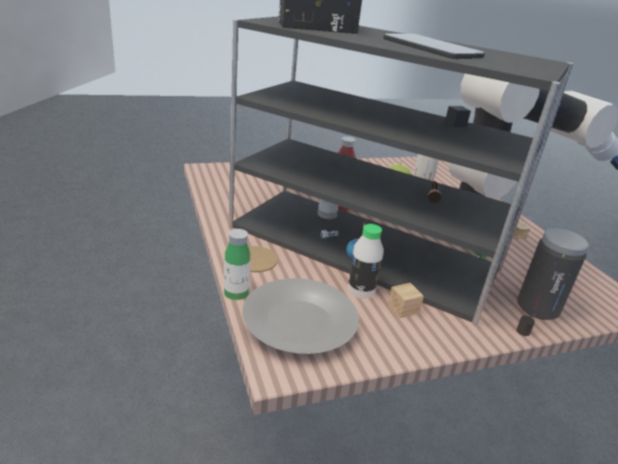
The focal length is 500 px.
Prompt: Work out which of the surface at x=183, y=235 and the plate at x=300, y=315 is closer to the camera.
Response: the plate at x=300, y=315

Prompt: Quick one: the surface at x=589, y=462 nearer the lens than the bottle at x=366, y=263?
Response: no

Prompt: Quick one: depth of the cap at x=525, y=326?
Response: 82.3 cm

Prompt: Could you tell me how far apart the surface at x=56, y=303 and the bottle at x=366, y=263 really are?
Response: 181.2 cm

